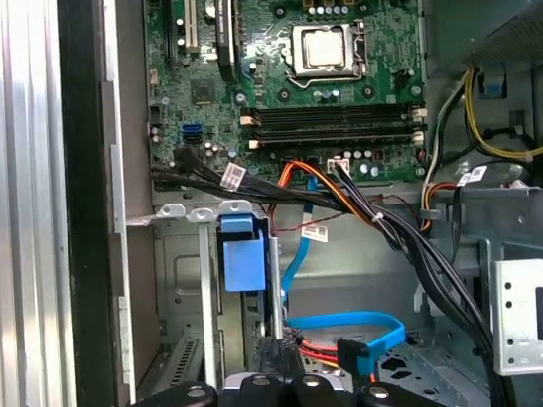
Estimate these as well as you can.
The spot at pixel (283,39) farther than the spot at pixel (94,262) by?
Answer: 16.0 cm
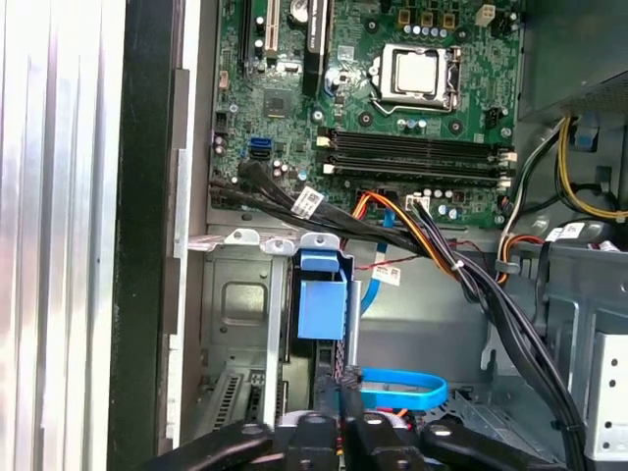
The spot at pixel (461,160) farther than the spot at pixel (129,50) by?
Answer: 16.5 cm
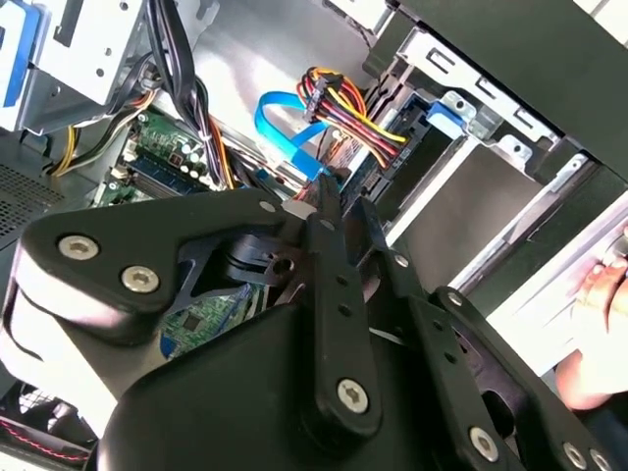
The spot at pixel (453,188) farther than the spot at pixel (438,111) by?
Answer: 13.2 cm
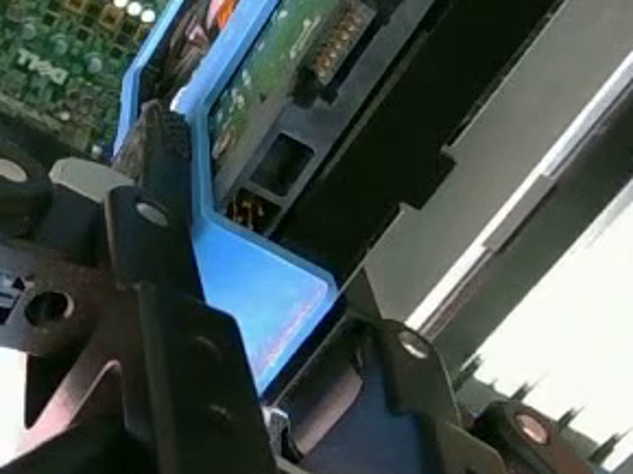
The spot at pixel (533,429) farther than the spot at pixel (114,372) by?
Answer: 3.6 cm
